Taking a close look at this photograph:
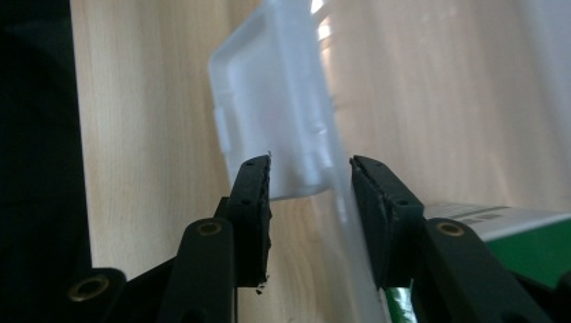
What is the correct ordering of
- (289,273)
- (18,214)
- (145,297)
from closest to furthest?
(145,297) → (289,273) → (18,214)

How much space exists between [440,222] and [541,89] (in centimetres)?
19.3

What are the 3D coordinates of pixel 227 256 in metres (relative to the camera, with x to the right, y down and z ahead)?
(-0.012, 0.020, 0.061)

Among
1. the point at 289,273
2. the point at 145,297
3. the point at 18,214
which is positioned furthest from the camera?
the point at 18,214

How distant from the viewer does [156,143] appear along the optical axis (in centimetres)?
17.9

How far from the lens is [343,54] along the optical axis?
191 mm

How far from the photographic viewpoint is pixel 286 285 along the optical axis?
17.5 centimetres

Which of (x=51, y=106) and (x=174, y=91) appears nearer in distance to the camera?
(x=174, y=91)

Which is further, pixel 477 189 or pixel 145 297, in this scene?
pixel 477 189

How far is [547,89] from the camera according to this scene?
197 millimetres

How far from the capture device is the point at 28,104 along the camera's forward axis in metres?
0.212

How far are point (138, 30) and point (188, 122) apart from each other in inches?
2.62

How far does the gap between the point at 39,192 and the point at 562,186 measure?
0.348 m

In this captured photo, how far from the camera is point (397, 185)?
3.18 inches

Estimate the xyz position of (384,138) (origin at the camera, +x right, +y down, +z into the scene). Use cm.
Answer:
(6.2, -1.4, 18.7)

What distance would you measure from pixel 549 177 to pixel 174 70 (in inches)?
9.81

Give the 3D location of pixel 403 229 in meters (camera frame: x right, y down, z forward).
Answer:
(0.028, 0.016, 0.071)

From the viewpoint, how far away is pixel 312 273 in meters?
0.177

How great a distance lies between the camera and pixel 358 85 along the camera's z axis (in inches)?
7.47

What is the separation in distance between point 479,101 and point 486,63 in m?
0.027

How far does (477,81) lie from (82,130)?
0.250 m

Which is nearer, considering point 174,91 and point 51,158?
point 174,91

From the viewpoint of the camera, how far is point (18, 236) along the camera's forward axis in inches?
7.75
